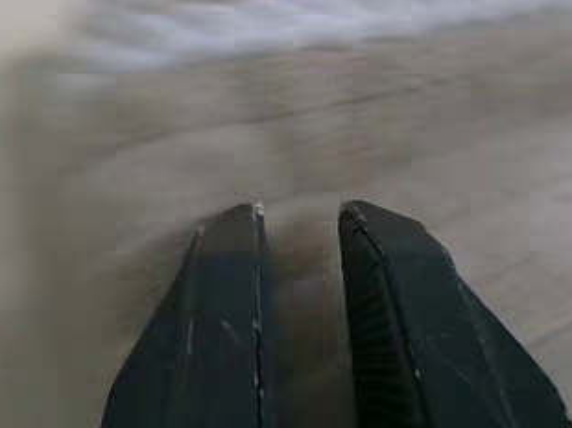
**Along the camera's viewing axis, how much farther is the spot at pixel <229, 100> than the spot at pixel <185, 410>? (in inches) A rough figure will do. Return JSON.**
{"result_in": 2}

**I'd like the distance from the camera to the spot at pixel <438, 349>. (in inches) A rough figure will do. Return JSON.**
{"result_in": 3}

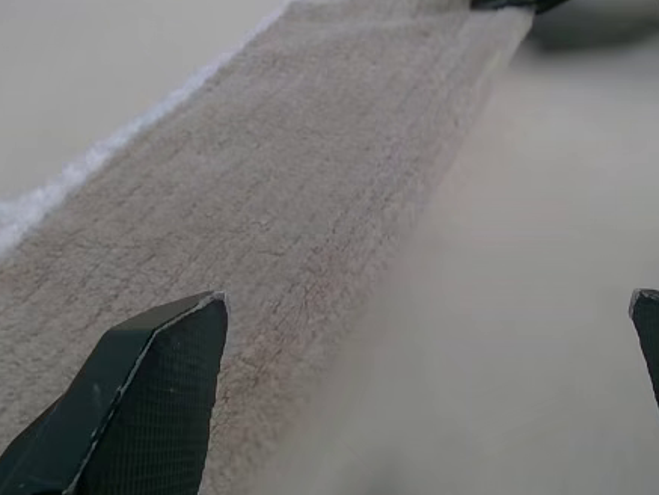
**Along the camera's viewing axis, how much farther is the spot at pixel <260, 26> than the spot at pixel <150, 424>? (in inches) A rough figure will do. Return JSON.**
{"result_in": 8}

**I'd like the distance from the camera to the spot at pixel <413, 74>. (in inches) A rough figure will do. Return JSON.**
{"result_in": 9}

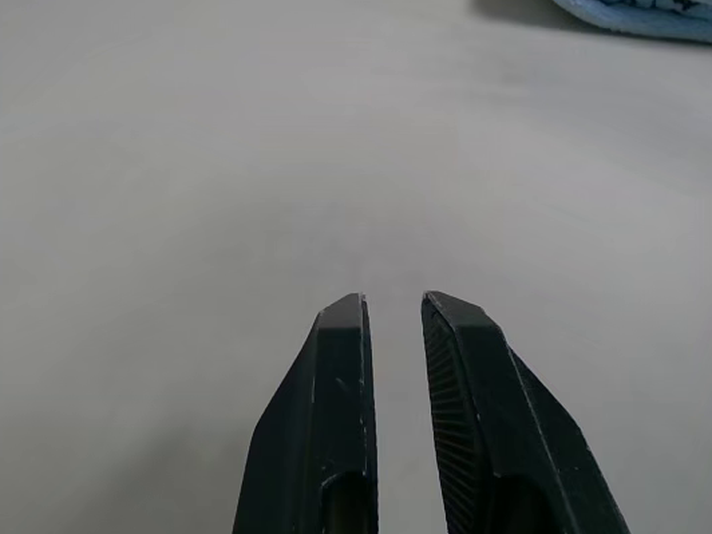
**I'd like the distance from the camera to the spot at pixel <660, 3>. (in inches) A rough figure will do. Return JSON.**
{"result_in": 11}

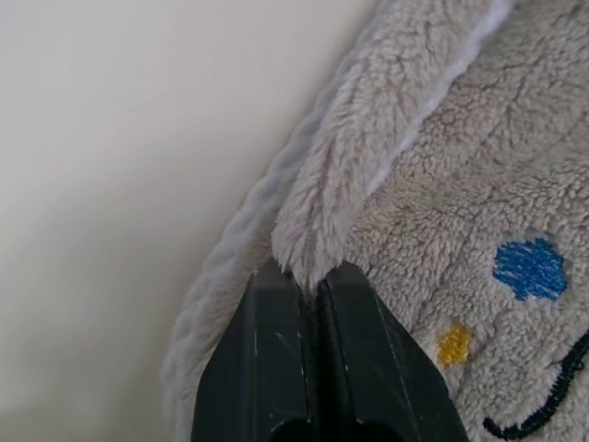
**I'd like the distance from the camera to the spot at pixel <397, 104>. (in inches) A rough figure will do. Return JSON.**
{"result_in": 4}

